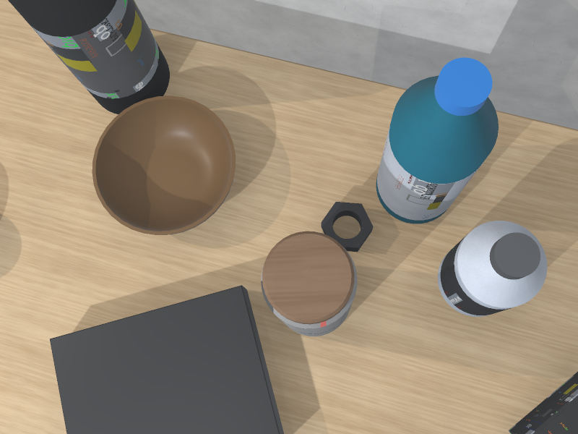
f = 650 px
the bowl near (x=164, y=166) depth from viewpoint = 59.0 centimetres
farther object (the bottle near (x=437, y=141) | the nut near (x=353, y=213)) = the nut
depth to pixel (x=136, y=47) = 52.0 centimetres
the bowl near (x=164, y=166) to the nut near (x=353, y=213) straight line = 17.7 centimetres
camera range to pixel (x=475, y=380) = 53.7 centimetres
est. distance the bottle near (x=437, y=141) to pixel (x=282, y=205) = 20.7 centimetres
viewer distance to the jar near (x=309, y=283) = 41.5 centimetres
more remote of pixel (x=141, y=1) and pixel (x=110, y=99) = pixel (x=141, y=1)
